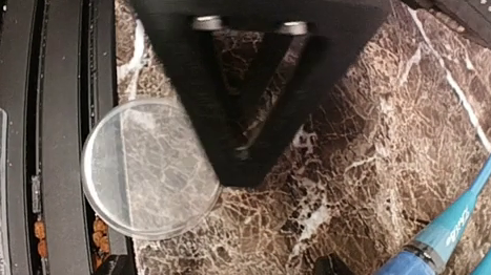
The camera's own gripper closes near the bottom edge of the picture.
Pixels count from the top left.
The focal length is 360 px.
The distance between the camera and the lid comes out to sixteen centimetres.
Measured sideways from the fingers, the position of the lid is three centimetres left.
